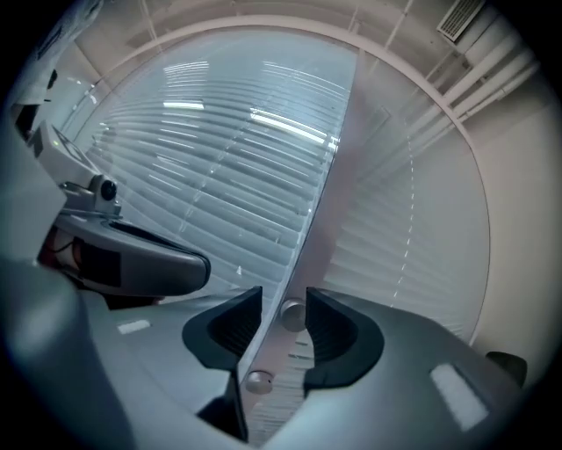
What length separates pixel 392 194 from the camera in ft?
0.589

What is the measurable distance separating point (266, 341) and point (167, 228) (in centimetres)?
19.5

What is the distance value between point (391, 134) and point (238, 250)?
367 millimetres

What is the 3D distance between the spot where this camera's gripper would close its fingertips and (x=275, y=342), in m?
0.083

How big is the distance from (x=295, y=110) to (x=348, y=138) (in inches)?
4.25

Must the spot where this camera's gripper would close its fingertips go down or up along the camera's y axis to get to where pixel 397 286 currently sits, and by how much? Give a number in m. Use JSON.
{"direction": "down", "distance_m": 0.046}

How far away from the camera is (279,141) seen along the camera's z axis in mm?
185

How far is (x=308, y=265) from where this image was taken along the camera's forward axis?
0.138 m

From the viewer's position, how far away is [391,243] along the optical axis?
16.6 cm

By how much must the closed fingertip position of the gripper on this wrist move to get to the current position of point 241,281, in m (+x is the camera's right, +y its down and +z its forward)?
(-0.041, 0.018, 0.043)

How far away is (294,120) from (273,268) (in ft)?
0.770

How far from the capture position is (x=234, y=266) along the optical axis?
0.502ft

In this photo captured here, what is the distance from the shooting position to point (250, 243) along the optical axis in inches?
6.30

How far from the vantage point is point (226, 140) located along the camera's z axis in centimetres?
18.1

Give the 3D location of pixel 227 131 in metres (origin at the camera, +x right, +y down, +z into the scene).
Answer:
(-0.089, -0.150, 0.184)

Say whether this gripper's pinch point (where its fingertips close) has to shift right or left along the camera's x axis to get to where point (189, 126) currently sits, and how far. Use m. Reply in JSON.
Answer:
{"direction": "left", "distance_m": 0.164}

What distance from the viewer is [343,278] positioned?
15.1 centimetres

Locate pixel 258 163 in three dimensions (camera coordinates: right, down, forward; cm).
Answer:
(-3.3, -8.4, 17.8)

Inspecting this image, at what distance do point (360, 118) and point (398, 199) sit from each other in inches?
6.81

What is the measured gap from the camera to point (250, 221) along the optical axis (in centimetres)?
16.4

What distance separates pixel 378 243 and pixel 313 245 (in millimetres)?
105

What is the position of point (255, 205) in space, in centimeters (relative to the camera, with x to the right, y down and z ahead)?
(-3.3, -2.3, 16.8)

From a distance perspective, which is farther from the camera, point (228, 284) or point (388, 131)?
point (388, 131)
